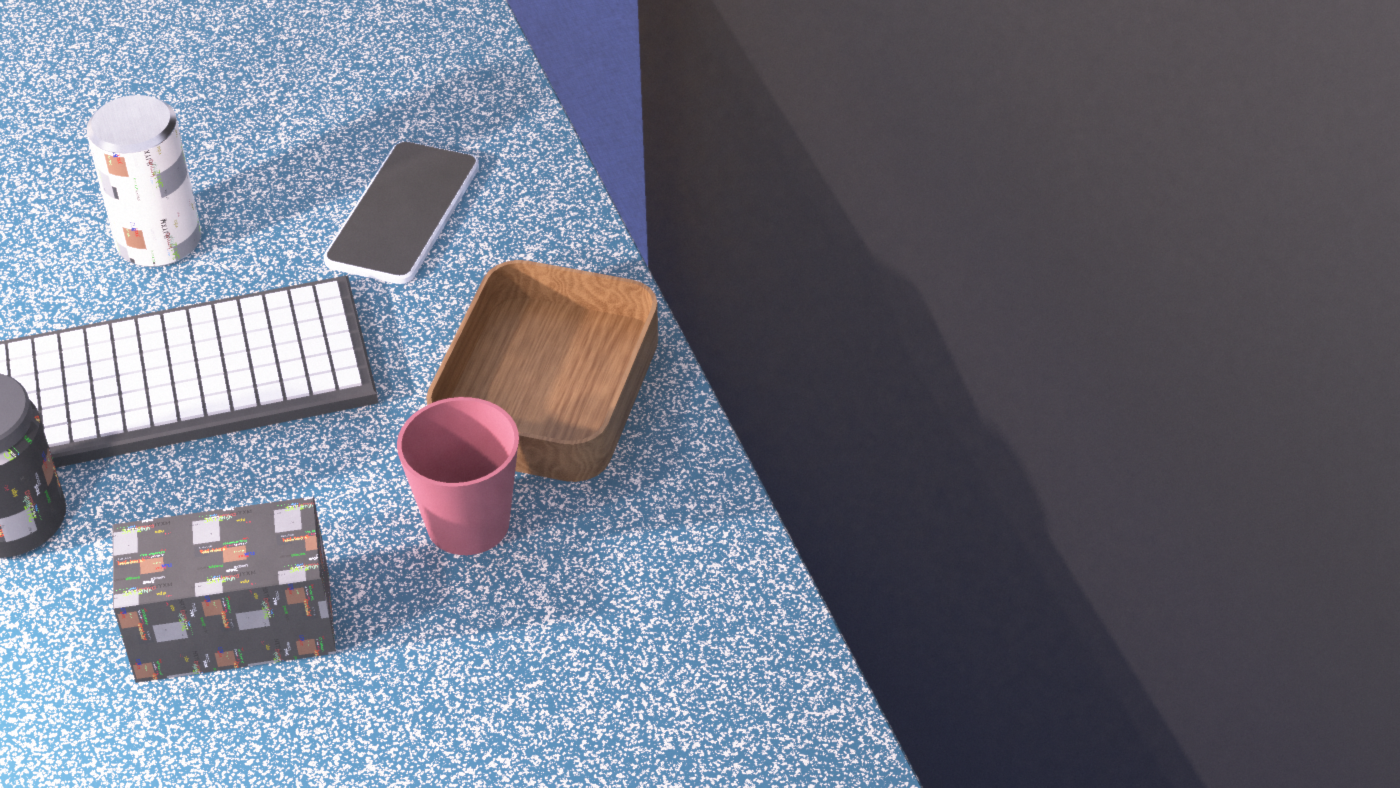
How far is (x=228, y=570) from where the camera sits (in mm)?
1533

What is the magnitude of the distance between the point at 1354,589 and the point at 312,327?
80.4cm

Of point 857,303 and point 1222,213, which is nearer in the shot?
point 1222,213

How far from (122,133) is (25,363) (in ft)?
0.601

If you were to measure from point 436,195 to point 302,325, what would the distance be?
0.177 meters

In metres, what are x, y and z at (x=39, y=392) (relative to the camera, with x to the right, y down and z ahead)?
(-0.478, -0.001, 1.737)

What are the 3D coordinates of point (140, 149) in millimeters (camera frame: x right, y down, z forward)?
(-411, -179, 1762)

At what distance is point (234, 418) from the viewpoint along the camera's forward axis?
5.631ft

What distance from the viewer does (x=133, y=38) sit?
2.048m

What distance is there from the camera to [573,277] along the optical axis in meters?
1.785

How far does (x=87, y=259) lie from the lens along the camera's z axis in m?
1.855

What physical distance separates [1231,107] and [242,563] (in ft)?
2.228

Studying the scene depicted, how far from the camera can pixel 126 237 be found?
182.6 centimetres

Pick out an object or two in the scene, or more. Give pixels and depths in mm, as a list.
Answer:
- box (222, 589): 1522 mm
- keyboard (194, 370): 1746 mm

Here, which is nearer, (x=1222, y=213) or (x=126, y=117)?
(x=1222, y=213)

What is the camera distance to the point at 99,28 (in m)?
2.059

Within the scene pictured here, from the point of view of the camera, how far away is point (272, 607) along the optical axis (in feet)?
5.053

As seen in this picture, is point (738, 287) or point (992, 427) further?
point (738, 287)
